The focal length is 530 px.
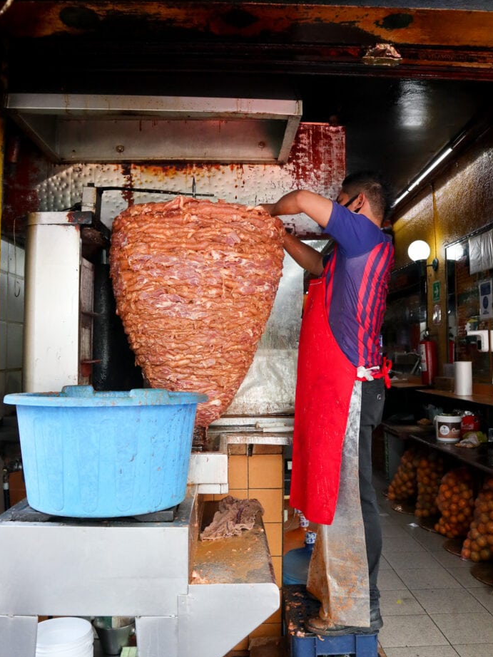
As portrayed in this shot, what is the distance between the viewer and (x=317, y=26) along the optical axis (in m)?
2.03

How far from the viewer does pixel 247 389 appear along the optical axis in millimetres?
2935

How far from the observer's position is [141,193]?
2774 mm

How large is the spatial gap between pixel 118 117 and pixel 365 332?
156 cm

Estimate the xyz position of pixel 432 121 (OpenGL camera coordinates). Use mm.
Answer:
(1797, 2000, -5079)

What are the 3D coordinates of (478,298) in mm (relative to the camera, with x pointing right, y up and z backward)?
(2429, 311, -5532)

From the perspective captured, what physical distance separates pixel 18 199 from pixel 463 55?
2229 mm

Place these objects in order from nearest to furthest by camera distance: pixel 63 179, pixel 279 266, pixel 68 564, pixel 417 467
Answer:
pixel 68 564, pixel 279 266, pixel 63 179, pixel 417 467

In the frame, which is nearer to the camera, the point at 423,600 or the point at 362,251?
the point at 362,251

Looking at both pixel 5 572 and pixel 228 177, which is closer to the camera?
pixel 5 572

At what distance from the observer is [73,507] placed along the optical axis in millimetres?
1463

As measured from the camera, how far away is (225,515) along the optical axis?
2.14 metres

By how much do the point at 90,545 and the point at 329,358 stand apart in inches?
47.7

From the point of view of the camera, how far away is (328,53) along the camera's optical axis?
2226 mm

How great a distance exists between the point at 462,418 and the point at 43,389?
407 cm

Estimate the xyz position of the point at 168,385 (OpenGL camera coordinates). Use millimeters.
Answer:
(-291, -213, -1968)

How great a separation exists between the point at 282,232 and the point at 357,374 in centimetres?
68

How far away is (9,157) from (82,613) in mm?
2256

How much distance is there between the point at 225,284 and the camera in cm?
184

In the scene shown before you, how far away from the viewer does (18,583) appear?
144 cm

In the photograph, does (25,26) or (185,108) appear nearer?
(25,26)

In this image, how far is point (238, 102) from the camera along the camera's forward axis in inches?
94.2

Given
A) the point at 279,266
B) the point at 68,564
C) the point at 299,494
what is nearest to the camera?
the point at 68,564
